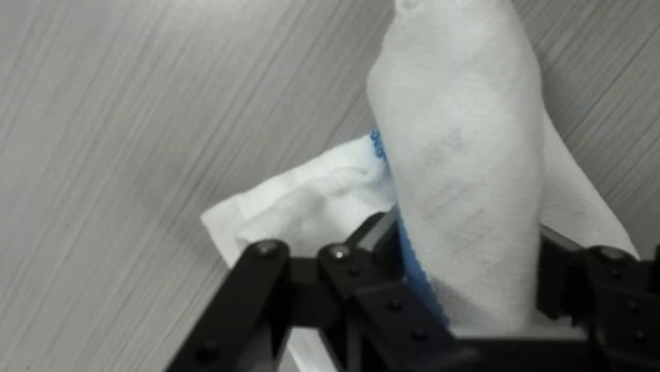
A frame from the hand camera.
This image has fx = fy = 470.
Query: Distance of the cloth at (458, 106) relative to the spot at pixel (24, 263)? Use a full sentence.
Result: The spot at pixel (24, 263) and the cloth at (458, 106) sit about 18.7 cm from each other.
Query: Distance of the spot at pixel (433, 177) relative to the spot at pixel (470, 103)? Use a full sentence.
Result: The spot at pixel (470, 103) and the spot at pixel (433, 177) sit about 2.2 cm from each other.
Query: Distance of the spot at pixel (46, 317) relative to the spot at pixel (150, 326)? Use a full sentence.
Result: The spot at pixel (150, 326) and the spot at pixel (46, 317) sit about 4.6 cm from each other.
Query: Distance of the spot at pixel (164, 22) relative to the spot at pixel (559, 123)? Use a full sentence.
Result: The spot at pixel (559, 123) and the spot at pixel (164, 22) sit about 14.1 cm from each other.
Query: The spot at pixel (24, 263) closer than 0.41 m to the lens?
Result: yes
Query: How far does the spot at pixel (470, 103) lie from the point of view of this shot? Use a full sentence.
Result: The distance between the lens and the spot at pixel (470, 103) is 12.1 cm.
